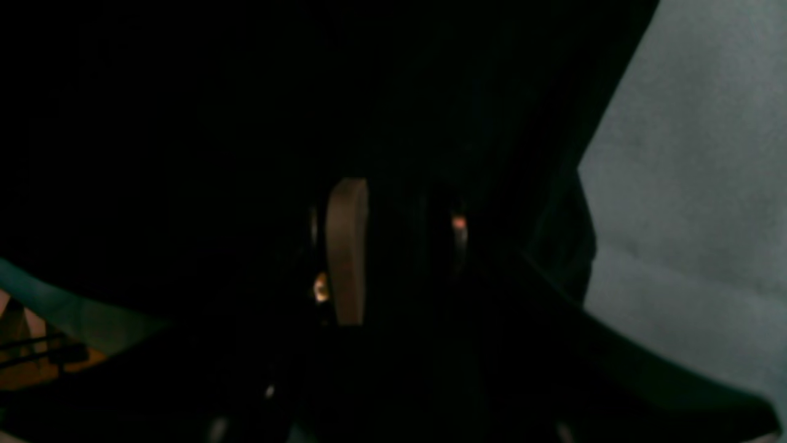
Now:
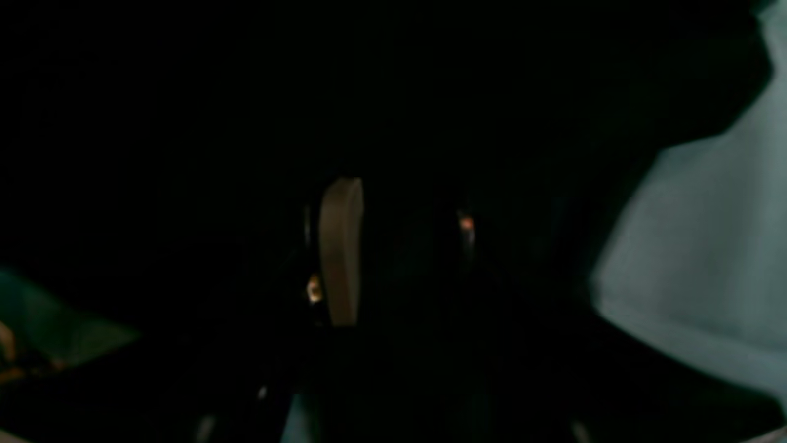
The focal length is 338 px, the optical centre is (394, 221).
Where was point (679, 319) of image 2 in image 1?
[745, 277]
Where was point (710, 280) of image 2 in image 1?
[784, 231]
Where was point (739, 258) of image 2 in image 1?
out of view
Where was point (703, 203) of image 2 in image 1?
[774, 140]
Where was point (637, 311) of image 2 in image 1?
[692, 268]
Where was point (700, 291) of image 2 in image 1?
[772, 245]
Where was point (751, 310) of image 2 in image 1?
out of view
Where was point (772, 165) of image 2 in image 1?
out of view
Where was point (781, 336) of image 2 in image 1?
out of view
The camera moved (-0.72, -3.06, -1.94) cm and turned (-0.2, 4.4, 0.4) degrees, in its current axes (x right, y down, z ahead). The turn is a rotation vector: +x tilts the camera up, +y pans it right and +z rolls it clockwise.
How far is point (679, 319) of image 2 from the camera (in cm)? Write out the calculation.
In image 1: (745, 277)
Lens distortion: small
Without the rotation = (745, 277) rotated by (0.2, -4.4, -0.4) degrees = (695, 270)
Parallax in y = 270 - 319 = -49 px
Pixels from centre = 270 - 221 = 49 px
Depth = (focal length * move down - pixels from centre * move ahead) / parallax = (338 * (-3.06) - 49 * (-1.94)) / (-49) = (-1034.28 - (-95.06)) / (-49) = -939.22 / (-49) = 19.2 cm
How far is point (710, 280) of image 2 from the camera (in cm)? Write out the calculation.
In image 1: (784, 231)
Lens distortion: too large to triangulate
Depth by eye ≈ 19.0 cm
